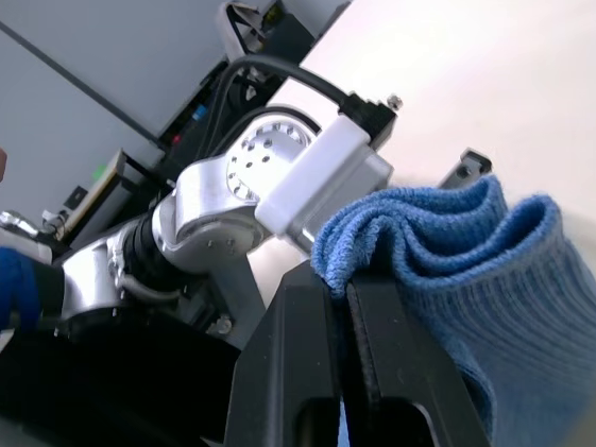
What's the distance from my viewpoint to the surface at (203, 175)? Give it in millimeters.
255

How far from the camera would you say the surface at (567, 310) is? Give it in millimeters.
100

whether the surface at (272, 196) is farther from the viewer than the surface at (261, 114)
no

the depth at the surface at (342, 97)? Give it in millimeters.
152

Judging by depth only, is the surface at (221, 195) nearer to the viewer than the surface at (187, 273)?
yes

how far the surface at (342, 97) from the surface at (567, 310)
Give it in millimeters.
98

